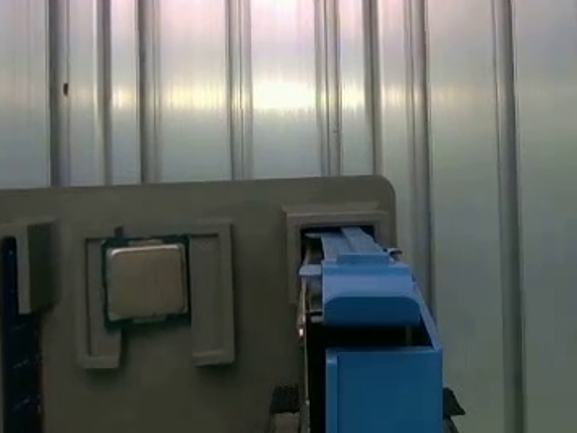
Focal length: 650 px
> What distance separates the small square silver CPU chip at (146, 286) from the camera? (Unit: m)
0.267 m
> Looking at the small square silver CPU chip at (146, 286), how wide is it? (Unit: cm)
3.2 cm
